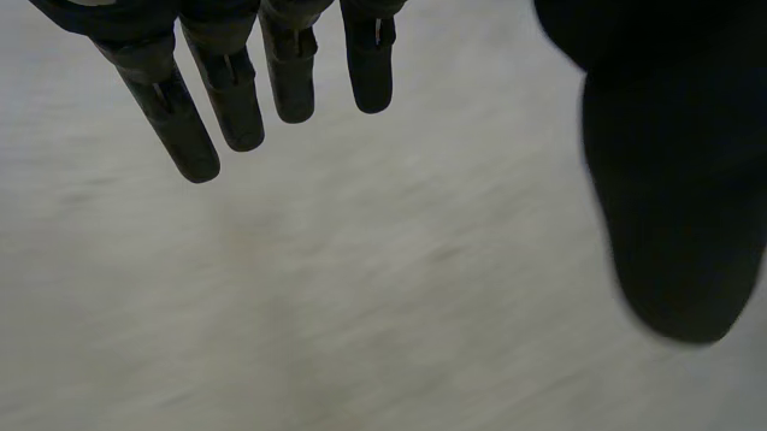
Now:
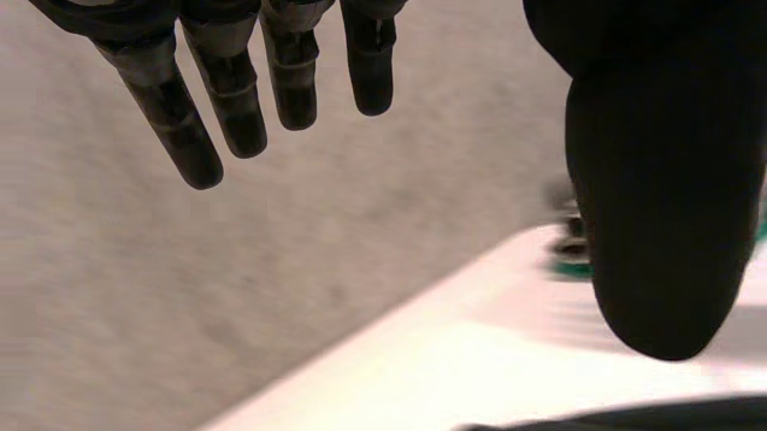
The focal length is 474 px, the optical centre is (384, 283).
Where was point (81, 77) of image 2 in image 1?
[313, 374]
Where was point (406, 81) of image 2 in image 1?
[584, 342]
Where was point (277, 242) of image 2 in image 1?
out of view
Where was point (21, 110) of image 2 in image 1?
[265, 410]
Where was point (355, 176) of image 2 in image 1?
out of view
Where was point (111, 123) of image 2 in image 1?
[333, 414]
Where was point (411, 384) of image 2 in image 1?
out of view
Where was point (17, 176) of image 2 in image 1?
out of view
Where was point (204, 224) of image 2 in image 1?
out of view
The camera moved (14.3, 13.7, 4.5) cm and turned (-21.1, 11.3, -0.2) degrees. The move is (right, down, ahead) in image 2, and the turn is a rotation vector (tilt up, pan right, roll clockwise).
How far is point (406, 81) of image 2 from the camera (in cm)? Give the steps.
Match in image 1: (584, 342)
Lens distortion: small
With the camera's turn undone = (584, 342) rotated by (21.1, -11.3, 0.2) degrees = (483, 167)
Shift in y = 167 − 81 = 86 px
Pixels from centre = 167 − 283 = -116 px
Depth = (focal length × move down − pixels from centre × move ahead) ÷ shift = (474 × 13.7 − (-116) × 4.5) ÷ 86 = (6493.8 − (-522)) ÷ 86 = 7015.8 ÷ 86 = 81.6 cm
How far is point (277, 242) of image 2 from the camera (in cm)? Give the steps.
Match in image 1: out of view, so can't triangulate
Depth ≈ 68.8 cm
